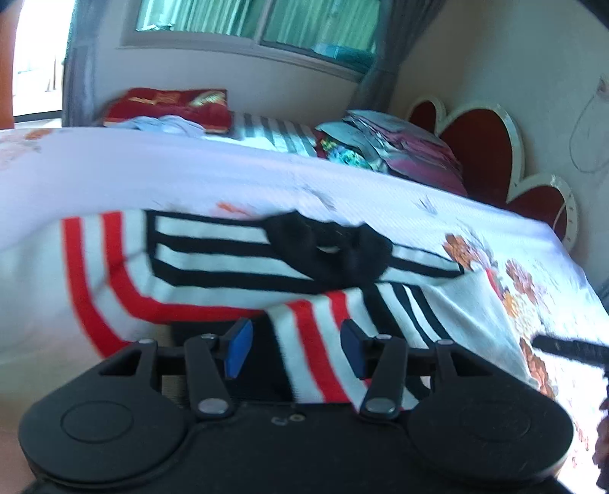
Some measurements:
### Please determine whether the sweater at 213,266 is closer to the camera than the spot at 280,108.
yes

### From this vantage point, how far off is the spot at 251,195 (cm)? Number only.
33.6

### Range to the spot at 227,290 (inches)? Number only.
8.7

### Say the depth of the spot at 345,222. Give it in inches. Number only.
13.9

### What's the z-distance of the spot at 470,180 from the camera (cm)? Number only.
124.2

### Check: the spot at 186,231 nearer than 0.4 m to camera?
yes

